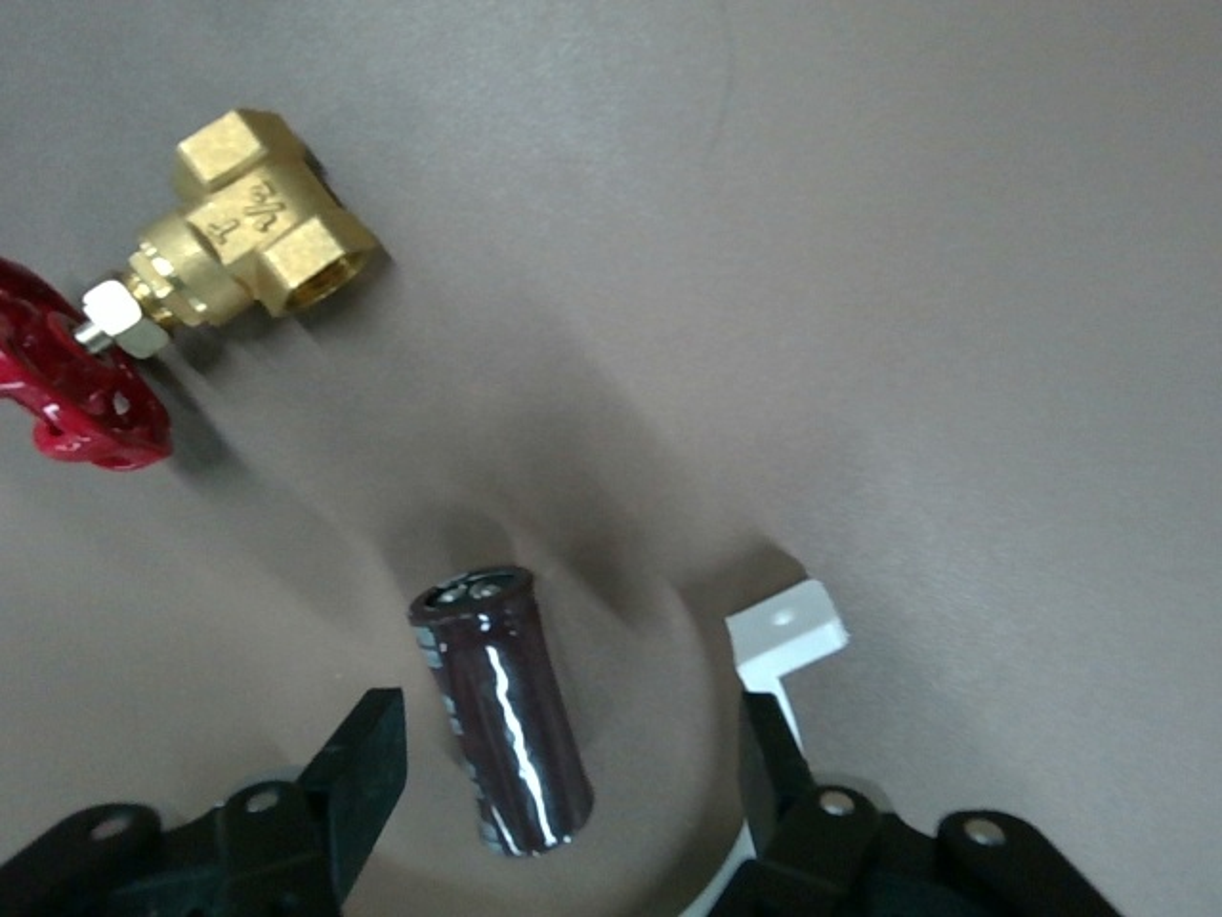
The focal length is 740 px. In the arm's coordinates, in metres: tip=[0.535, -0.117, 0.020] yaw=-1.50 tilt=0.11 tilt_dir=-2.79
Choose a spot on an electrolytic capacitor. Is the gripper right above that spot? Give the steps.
Electrolytic capacitor: at (501, 707)
Going straight down, the gripper lands at: (571, 728)
Offset right in the picture ≈ -0.014 m
Offset up in the picture ≈ 0.011 m
Picture right, in the arm's axes = (cos(yaw), sin(yaw)) = (cos(-1.50), sin(-1.50)) = (0.071, -0.997)
Picture up, in the arm's axes = (-sin(yaw), cos(yaw)) = (0.997, 0.071)
Move = offset right × picture right + offset up × picture up = -0.014 × (0.071, -0.997) + 0.011 × (0.997, 0.071) = (0.010, 0.015) m
New position = tip + move = (0.535, -0.117) + (0.010, 0.015) = (0.545, -0.102) m
Length of the move = √(0.010² + 0.015²) = 0.018 m
Lined up (within 0.02 m)? 0.018 < 0.02, so yes
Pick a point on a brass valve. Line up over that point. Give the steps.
Brass valve: at (260, 220)
Going straight down, the gripper lands at: (571, 728)
Offset right in the picture ≈ -0.056 m
Offset up in the picture ≈ 0.113 m
Picture right, in the arm's axes = (cos(yaw), sin(yaw)) = (cos(-1.50), sin(-1.50)) = (0.071, -0.997)
Picture up, in the arm's axes = (-sin(yaw), cos(yaw)) = (0.997, 0.071)
Move = offset right × picture right + offset up × picture up = -0.056 × (0.071, -0.997) + 0.113 × (0.997, 0.071) = (0.109, 0.064) m
New position = tip + move = (0.535, -0.117) + (0.109, 0.064) = (0.644, -0.053) m
Length of the move = √(0.109² + 0.064²) = 0.126 m
Lined up to begin with (within 0.02 m)? 0.126 ≥ 0.02, so no
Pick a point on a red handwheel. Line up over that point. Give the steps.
Red handwheel: at (77, 383)
Going straight down, the gripper lands at: (571, 728)
Offset right in the picture ≈ -0.090 m
Offset up in the picture ≈ 0.084 m
Picture right, in the arm's axes = (cos(yaw), sin(yaw)) = (cos(-1.50), sin(-1.50)) = (0.071, -0.997)
Picture up, in the arm's axes = (-sin(yaw), cos(yaw)) = (0.997, 0.071)
Move = offset right × picture right + offset up × picture up = -0.090 × (0.071, -0.997) + 0.084 × (0.997, 0.071) = (0.077, 0.096) m
New position = tip + move = (0.535, -0.117) + (0.077, 0.096) = (0.612, -0.021) m
Length of the move = √(0.077² + 0.096²) = 0.123 m
Lined up to begin with (within 0.02 m)? 0.123 ≥ 0.02, so no
